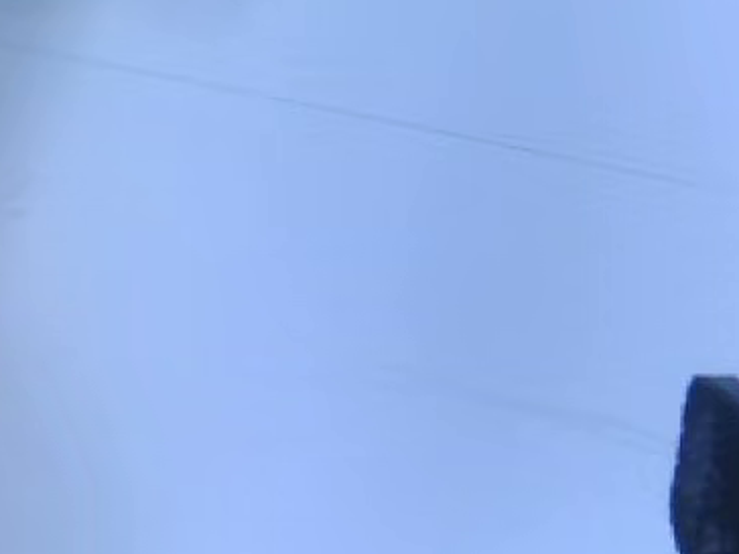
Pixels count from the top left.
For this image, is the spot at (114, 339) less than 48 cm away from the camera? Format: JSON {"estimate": true}
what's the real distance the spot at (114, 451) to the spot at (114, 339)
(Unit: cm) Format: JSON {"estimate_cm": 2.9}
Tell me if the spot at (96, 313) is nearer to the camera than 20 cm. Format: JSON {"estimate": false}
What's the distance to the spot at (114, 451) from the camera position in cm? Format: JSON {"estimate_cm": 28.0}
